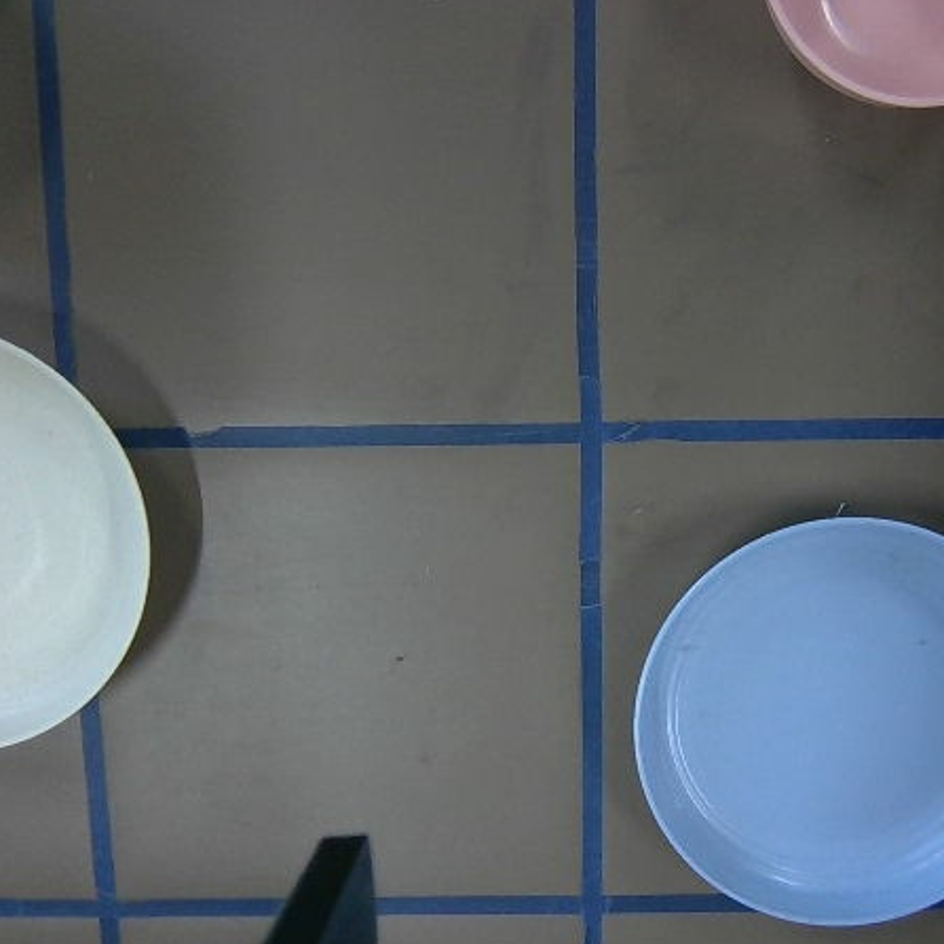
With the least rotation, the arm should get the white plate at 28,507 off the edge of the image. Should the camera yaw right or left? Right
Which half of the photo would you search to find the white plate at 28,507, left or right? Left
